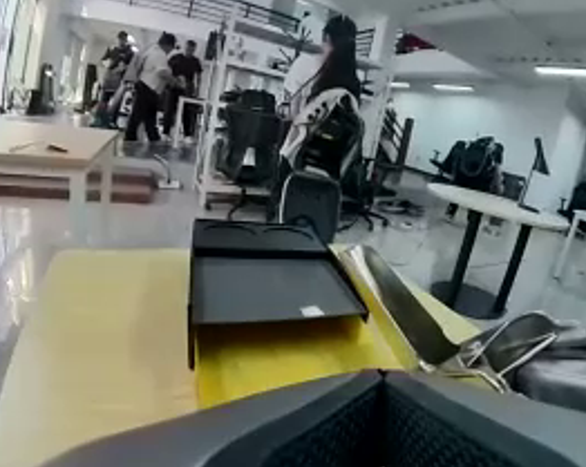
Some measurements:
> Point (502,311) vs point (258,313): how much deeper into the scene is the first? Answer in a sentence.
Point (502,311) is farther by 5.13 meters.
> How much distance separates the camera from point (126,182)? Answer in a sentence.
That's 9.42 meters.
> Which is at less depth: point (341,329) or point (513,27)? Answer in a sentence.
Point (341,329) is closer to the camera.
